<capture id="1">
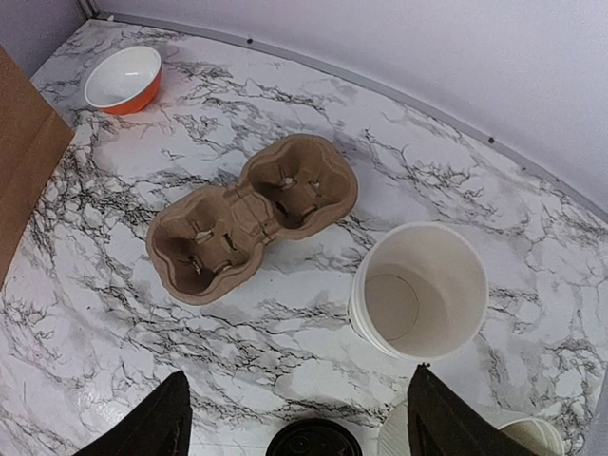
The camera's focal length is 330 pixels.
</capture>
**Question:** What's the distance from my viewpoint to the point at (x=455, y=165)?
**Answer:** about 38.3 centimeters

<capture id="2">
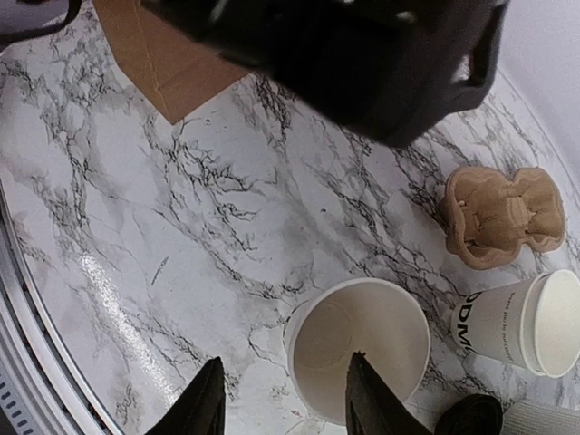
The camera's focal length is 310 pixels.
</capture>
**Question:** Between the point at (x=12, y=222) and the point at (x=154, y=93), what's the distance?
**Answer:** about 20.4 centimeters

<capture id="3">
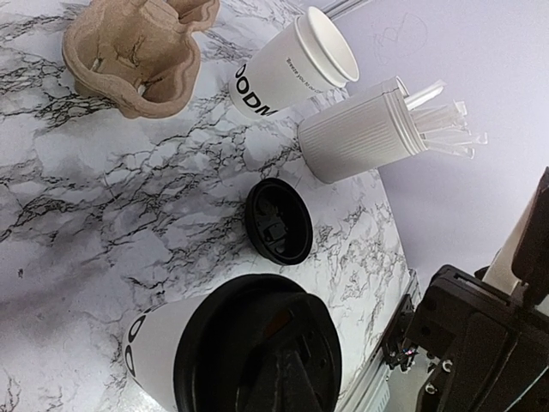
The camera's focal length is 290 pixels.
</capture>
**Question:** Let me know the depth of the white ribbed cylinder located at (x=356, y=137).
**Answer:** about 34.5 centimeters

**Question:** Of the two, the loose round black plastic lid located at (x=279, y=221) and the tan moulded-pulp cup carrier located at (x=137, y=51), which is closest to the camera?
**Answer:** the tan moulded-pulp cup carrier

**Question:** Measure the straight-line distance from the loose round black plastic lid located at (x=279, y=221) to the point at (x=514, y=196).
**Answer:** about 58.4 centimeters

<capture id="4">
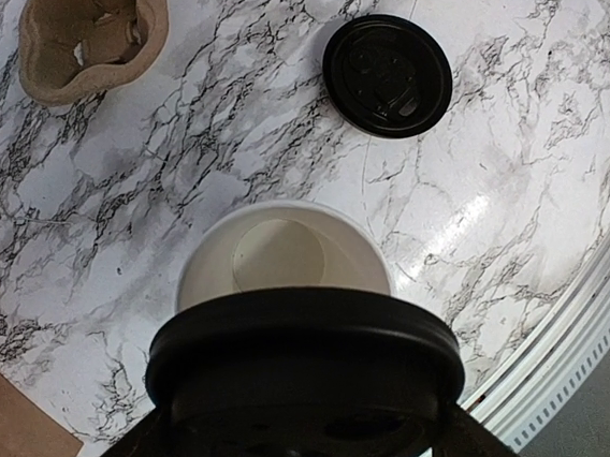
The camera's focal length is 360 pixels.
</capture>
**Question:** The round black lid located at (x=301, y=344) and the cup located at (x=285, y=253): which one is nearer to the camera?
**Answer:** the round black lid

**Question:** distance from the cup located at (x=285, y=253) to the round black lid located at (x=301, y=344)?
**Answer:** about 17.8 centimeters

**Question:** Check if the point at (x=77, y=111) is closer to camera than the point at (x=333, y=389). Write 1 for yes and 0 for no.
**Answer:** 0

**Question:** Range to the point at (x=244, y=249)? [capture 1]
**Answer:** about 33.1 centimeters

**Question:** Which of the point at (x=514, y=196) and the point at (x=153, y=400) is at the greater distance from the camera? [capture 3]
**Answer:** the point at (x=514, y=196)

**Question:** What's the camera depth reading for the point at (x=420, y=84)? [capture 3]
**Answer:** about 59.6 centimeters

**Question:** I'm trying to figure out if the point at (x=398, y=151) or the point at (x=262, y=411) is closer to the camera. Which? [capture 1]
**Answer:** the point at (x=262, y=411)

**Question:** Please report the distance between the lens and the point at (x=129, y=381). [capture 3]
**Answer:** about 15.1 centimeters

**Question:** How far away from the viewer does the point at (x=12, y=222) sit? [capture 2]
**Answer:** about 24.1 centimeters

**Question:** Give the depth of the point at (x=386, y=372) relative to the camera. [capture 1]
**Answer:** about 30.0 centimeters

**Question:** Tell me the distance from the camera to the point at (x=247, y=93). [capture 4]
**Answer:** about 23.2 centimeters

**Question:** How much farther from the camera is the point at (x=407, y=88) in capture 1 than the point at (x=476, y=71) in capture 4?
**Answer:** 18.2 centimeters

